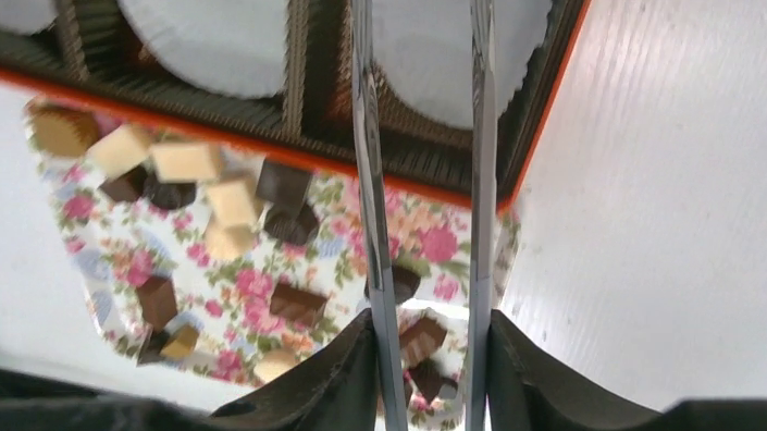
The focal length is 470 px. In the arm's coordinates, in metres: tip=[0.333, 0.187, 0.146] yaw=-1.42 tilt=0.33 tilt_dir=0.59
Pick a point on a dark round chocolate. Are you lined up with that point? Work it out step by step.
Dark round chocolate: pixel (170, 195)
Where the gripper would land: (461, 203)
Offset right in the picture ≈ -0.179 m
Offset up in the picture ≈ -0.023 m
Picture right, in the arm's axes = (cos(yaw), sin(yaw)) = (cos(-1.42), sin(-1.42)) = (0.150, -0.989)
Picture up, in the arm's axes = (-sin(yaw), cos(yaw)) = (0.989, 0.150)
Move = offset right · picture right + offset up · picture up = -0.179 · (0.150, -0.989) + (-0.023) · (0.989, 0.150) = (-0.050, 0.174) m
Goal = tip + move = (0.333, 0.187) + (-0.050, 0.174) = (0.283, 0.361) m
Distance to move = √((-0.050)² + 0.174²) = 0.181 m
Lined up (within 0.02 m)? 0.181 ≥ 0.02, so no
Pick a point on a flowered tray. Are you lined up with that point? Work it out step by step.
Flowered tray: pixel (131, 241)
Where the gripper would land: (461, 203)
Offset right in the picture ≈ -0.236 m
Offset up in the picture ≈ -0.069 m
Picture right, in the arm's axes = (cos(yaw), sin(yaw)) = (cos(-1.42), sin(-1.42)) = (0.150, -0.989)
Picture up, in the arm's axes = (-sin(yaw), cos(yaw)) = (0.989, 0.150)
Move = offset right · picture right + offset up · picture up = -0.236 · (0.150, -0.989) + (-0.069) · (0.989, 0.150) = (-0.104, 0.223) m
Goal = tip + move = (0.333, 0.187) + (-0.104, 0.223) = (0.229, 0.410) m
Distance to move = √((-0.104)² + 0.223²) = 0.246 m
Lined up (within 0.02 m)? 0.246 ≥ 0.02, so no
